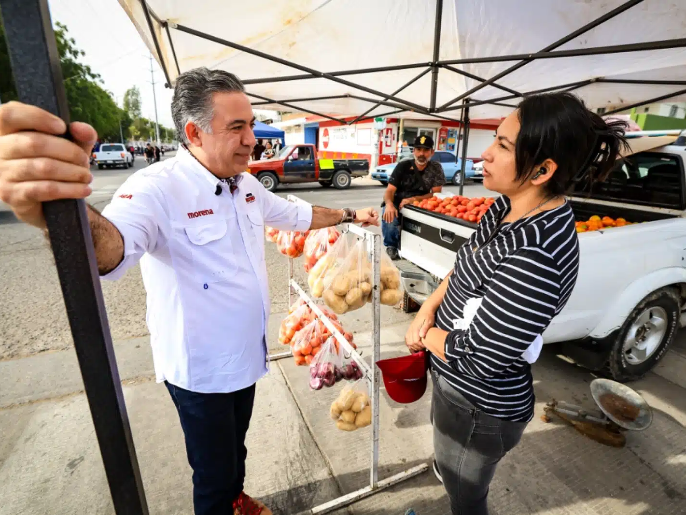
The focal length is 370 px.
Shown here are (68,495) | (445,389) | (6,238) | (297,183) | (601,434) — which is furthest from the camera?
(297,183)

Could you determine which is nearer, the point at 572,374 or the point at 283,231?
the point at 283,231

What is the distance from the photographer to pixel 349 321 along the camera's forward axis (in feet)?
13.6

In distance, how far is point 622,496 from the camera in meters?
2.19

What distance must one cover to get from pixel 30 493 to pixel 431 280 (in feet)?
10.5

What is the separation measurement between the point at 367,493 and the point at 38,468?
2.03m

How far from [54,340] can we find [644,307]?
17.5 ft

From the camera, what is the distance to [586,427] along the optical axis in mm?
2611

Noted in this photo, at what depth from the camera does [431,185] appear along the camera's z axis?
494cm

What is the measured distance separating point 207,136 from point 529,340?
1.34 meters

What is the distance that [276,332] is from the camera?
154 inches

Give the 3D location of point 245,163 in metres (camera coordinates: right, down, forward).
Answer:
(-0.40, -0.38, 1.49)

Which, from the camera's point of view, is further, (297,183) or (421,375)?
(297,183)

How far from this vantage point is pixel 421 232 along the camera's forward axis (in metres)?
3.82

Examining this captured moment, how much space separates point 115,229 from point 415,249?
10.6ft

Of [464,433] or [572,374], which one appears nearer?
[464,433]

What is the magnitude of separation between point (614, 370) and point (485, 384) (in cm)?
239

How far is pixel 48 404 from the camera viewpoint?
108 inches

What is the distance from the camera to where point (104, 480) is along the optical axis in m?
2.18

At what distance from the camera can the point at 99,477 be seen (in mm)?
2175

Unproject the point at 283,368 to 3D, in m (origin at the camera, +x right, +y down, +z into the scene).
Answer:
(-0.54, 1.01, 3.33)

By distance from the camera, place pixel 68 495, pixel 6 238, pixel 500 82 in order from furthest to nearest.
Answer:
pixel 6 238 → pixel 500 82 → pixel 68 495

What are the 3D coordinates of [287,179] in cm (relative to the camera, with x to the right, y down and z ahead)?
(-220, -305, 1439)
